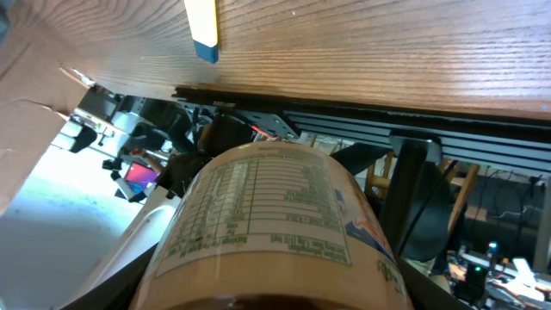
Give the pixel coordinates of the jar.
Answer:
(268,225)

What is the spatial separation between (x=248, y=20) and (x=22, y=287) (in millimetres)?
4265

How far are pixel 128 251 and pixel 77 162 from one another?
3.789 m

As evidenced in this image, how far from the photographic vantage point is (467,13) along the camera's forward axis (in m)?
0.152

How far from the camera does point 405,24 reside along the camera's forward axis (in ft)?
0.575

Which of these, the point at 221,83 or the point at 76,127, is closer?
the point at 221,83

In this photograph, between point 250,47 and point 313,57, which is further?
point 250,47

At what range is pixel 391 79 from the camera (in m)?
0.233

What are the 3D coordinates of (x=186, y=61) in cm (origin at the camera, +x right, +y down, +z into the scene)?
(-11.8, -12.6, 37.9)

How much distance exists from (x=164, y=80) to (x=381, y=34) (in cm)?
41.2

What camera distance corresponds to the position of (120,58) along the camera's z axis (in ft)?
1.602

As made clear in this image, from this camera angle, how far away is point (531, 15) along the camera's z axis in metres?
0.139

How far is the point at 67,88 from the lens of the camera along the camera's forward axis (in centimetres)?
77.0

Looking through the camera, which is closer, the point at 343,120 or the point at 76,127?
the point at 343,120

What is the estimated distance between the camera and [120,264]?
0.337 m

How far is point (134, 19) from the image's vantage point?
326 mm

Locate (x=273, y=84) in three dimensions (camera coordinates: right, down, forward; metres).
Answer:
(0.000, -0.082, 0.333)

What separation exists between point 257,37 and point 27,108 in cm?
75.8
